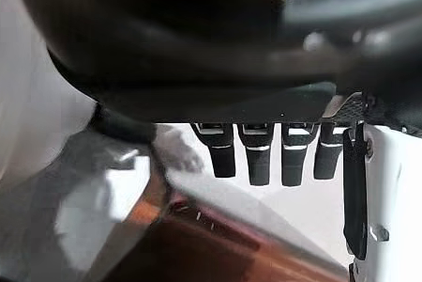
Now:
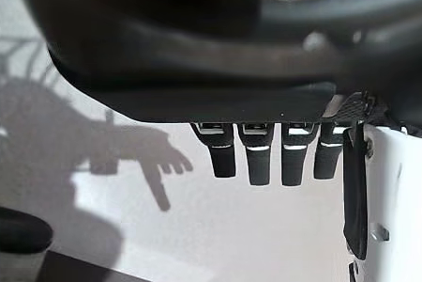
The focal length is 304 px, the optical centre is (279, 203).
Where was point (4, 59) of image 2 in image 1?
out of view
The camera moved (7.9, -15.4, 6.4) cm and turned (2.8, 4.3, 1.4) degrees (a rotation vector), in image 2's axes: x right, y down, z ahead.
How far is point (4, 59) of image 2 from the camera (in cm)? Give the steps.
In image 1: out of view, so can't triangulate
Depth ≈ 44.5 cm
